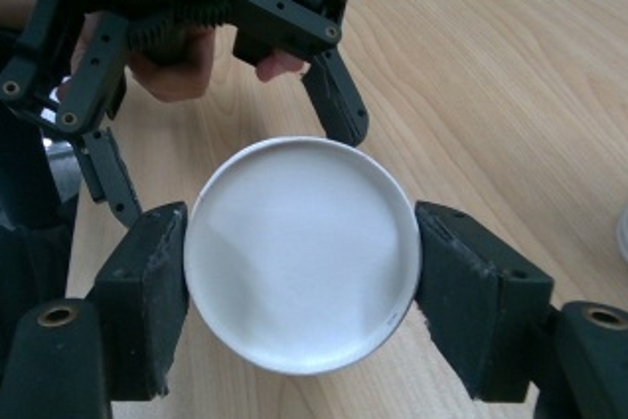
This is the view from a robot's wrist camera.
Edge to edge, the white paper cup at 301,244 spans 5.1 centimeters.
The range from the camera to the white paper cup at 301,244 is 9.3 centimeters.
